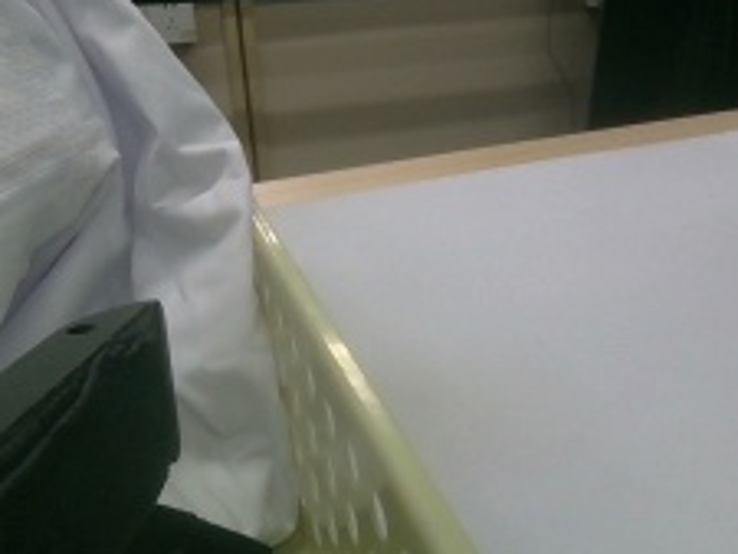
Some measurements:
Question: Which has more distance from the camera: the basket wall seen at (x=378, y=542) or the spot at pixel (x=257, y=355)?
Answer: the spot at pixel (x=257, y=355)

